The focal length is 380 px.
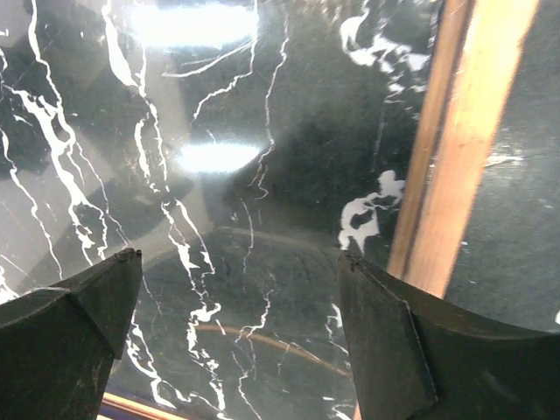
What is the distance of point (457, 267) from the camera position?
6.39 inches

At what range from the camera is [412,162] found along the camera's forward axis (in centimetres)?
14.7

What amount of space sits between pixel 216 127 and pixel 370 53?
2.65 inches

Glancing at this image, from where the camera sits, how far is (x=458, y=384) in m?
0.064

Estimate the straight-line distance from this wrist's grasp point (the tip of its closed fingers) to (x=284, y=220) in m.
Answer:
0.035

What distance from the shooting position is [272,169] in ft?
0.536

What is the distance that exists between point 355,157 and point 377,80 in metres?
0.030

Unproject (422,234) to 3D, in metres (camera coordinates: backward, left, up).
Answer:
(-0.150, -0.055, -0.010)

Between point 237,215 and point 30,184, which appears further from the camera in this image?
point 30,184

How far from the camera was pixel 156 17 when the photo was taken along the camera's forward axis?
0.482ft

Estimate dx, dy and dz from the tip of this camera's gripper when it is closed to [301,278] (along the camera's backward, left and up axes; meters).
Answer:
(-0.037, -0.028, -0.014)

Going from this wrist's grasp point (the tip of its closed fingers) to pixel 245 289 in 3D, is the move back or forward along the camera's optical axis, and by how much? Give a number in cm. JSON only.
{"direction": "forward", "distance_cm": 5.0}

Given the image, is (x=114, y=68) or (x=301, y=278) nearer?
(x=114, y=68)

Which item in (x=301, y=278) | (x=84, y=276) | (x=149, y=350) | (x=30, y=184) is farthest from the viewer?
(x=149, y=350)

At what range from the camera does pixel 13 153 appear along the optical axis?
19.8 cm

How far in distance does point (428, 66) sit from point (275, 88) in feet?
0.179

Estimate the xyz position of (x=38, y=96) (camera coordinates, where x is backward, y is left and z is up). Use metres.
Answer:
(-0.178, 0.119, 0.056)

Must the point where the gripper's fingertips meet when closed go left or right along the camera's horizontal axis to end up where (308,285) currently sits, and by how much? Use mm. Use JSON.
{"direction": "right", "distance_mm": 31}

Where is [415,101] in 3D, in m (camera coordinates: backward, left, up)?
(-0.138, -0.048, 0.038)

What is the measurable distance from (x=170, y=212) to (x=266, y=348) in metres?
0.094

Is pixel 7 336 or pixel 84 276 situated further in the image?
pixel 84 276

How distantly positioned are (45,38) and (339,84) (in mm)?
133

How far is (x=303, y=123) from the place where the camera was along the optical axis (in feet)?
0.497

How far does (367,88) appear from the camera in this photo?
140mm

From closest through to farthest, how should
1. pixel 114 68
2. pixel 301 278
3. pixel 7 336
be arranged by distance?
pixel 7 336 < pixel 114 68 < pixel 301 278

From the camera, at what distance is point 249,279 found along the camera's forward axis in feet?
0.636

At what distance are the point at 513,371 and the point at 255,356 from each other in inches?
7.25
